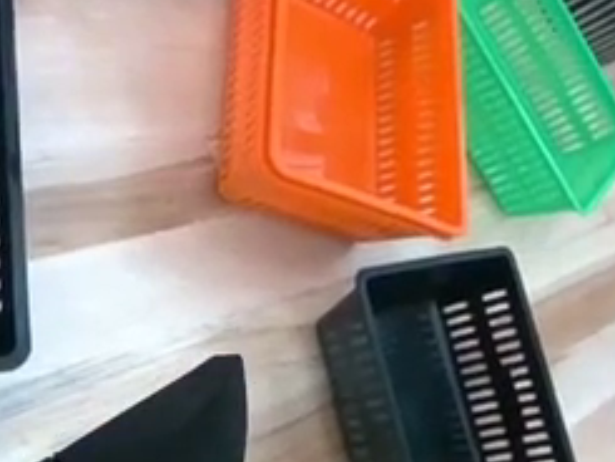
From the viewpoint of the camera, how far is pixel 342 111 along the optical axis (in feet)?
1.482

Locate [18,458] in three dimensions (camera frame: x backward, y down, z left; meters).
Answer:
(-0.298, 0.082, 0.103)

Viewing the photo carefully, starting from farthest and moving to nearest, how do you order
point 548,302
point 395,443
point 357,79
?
point 548,302
point 357,79
point 395,443

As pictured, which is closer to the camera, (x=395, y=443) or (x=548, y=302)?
(x=395, y=443)

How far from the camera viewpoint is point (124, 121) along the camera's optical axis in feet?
1.205

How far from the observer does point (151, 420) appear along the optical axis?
0.085 meters

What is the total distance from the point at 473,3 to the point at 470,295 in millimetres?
210

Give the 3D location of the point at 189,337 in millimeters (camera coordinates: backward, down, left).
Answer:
(-355, 46, 50)

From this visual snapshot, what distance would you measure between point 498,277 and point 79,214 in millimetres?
210

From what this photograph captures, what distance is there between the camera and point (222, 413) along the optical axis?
0.302ft

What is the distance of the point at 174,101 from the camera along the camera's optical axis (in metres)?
0.387

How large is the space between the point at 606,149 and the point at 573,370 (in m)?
0.149

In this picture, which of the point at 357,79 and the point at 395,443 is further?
the point at 357,79

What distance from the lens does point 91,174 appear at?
1.148 ft

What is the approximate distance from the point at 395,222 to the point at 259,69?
0.096 m

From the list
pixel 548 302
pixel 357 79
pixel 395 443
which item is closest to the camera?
pixel 395 443

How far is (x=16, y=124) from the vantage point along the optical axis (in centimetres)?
27.7

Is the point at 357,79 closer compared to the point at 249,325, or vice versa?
the point at 249,325

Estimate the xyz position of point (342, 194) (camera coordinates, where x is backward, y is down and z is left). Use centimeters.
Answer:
(-35.9, -1.6, -1.6)

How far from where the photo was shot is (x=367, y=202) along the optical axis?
1.203 feet

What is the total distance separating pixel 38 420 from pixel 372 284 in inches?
6.01

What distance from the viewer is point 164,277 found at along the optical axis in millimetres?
356

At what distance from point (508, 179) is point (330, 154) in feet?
0.432
